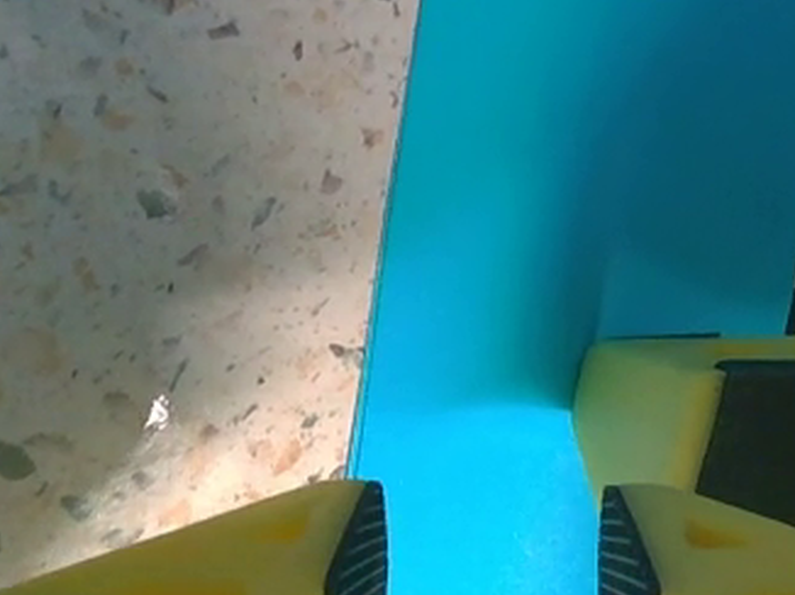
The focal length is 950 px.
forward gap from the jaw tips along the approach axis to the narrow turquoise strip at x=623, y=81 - 6.6 centimeters
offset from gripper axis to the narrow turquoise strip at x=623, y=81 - Right: 1.9 centimeters, up: 2.1 centimeters
